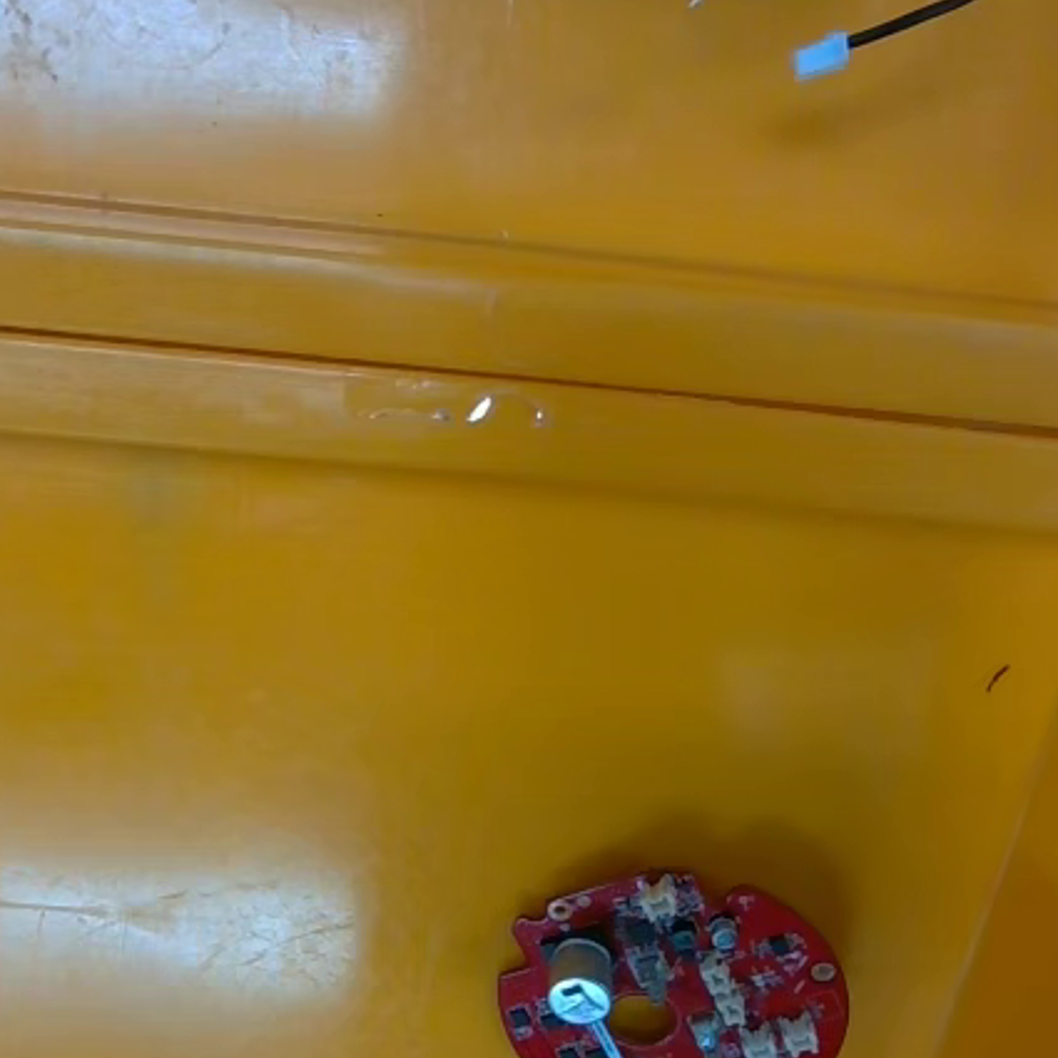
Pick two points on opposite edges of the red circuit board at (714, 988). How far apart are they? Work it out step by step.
True size: about 9.0 cm
Opposite edges: (508, 1035), (838, 961)
Size in the image = sqrt((838 - 508)^2 + (1035 - 961)^2) = 338 px
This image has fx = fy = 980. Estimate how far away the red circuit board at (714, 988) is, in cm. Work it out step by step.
Distance from the camera = focal length * true size / size in the image = 980 * 9.0 / 338 = 26.1 cm
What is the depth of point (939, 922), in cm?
26.4
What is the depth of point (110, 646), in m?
0.233
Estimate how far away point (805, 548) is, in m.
0.226
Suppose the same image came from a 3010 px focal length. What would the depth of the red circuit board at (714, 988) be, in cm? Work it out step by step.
Distance from the camera = focal length * true size / size in the image = 3010 * 9.0 / 338 = 80.1 cm
